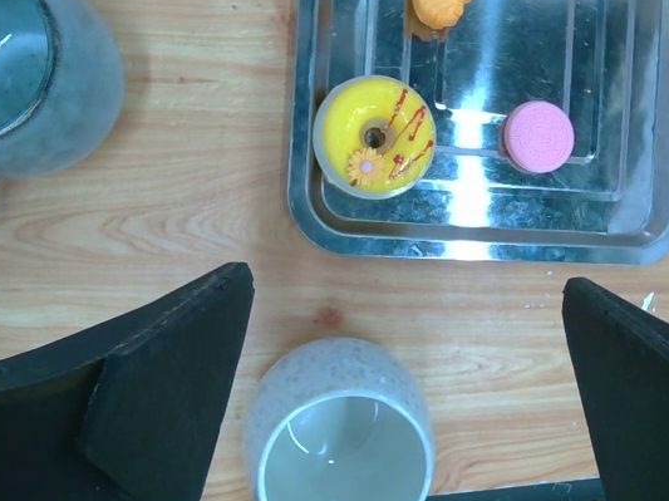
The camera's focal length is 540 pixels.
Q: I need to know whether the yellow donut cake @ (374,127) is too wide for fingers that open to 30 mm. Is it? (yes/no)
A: Yes.
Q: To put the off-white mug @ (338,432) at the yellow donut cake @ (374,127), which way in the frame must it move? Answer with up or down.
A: Up.
